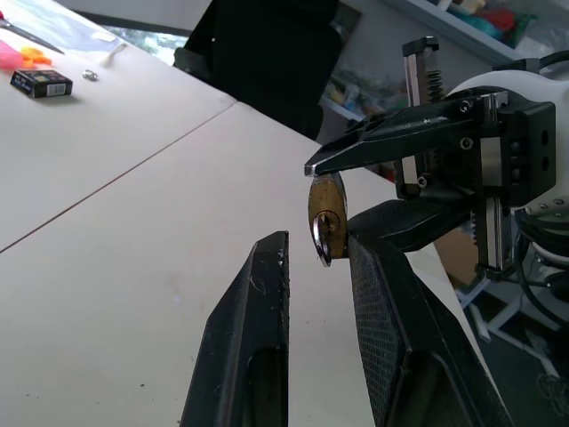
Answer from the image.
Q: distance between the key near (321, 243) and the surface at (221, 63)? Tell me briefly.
roughly 99 cm
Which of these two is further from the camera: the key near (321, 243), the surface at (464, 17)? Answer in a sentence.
The surface at (464, 17) is farther.
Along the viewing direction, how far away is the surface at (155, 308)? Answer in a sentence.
It's 22 cm away.
